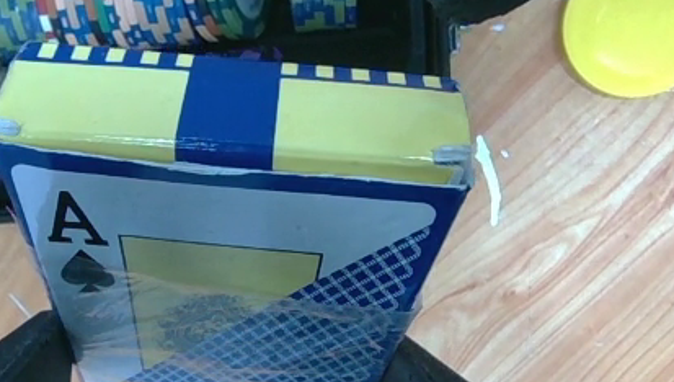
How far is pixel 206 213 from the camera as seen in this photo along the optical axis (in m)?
0.100

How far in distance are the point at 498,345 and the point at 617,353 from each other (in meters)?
0.043

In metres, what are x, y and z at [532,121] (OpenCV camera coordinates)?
(0.070, -0.025, 0.273)

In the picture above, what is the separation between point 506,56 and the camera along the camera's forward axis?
27.2 cm

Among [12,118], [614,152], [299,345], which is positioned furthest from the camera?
[614,152]

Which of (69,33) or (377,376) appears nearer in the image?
(377,376)

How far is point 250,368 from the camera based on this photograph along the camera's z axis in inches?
5.34

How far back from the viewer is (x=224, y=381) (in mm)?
140

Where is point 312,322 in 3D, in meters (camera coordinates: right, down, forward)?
(-0.004, 0.023, 0.122)

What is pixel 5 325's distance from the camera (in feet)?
0.928

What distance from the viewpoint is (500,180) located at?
27.4cm

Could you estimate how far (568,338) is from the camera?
27.7 cm

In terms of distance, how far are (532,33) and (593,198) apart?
0.209 ft

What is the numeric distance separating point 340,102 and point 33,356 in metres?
0.064

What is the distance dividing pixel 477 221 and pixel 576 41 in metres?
0.071

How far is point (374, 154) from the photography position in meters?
0.095

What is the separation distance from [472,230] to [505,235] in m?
0.012

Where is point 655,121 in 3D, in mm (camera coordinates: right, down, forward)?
(112, -24, 272)

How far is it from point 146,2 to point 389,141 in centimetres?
15.9

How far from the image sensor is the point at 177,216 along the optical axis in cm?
10.1

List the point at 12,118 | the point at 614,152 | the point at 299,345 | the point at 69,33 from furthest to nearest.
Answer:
the point at 614,152, the point at 69,33, the point at 299,345, the point at 12,118

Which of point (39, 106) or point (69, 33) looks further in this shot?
point (69, 33)
